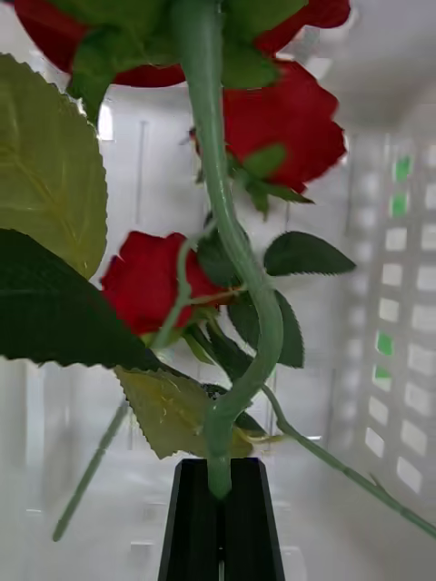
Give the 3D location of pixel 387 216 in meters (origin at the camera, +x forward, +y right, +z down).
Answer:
(0.264, 0.130, -0.056)

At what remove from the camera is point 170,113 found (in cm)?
25.9

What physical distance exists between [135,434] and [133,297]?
0.449 ft

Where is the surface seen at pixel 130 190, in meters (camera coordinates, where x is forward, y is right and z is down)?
(0.266, -0.062, -0.076)

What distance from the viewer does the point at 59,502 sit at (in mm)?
273

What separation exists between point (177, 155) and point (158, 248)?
9.4cm

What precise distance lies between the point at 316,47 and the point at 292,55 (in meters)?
0.016

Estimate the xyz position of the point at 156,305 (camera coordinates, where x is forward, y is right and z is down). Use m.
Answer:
(0.207, -0.033, 0.008)

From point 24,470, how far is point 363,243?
12.92 inches

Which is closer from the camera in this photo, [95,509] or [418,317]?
[418,317]

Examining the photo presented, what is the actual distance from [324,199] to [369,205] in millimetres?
35

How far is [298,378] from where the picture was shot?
283 millimetres

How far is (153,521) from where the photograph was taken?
256 millimetres

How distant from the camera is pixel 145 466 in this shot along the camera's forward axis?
11.24 inches

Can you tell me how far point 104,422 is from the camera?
0.282 meters

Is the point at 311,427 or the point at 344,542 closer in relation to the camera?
the point at 344,542

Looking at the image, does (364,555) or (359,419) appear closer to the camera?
(364,555)

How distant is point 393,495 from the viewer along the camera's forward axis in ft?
0.777

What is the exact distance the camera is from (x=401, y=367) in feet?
0.788

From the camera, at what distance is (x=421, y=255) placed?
227mm

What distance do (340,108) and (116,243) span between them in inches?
7.63
